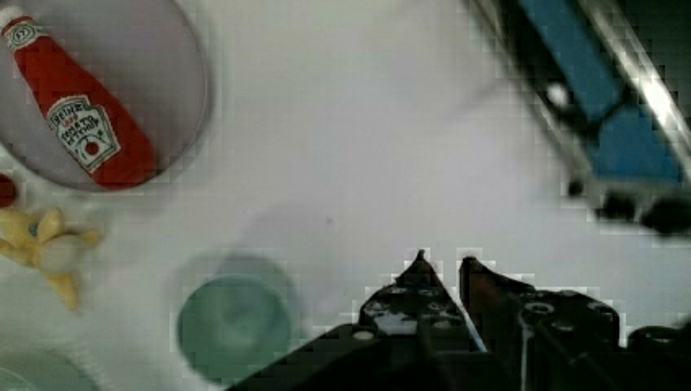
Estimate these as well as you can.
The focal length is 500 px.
farther from camera: point (x=424, y=334) than point (x=654, y=290)?
Answer:
No.
farther from camera: point (x=576, y=328) than point (x=662, y=369)?
Answer:
Yes.
farther from camera: point (x=408, y=315) than point (x=654, y=359)?
Answer:
Yes.
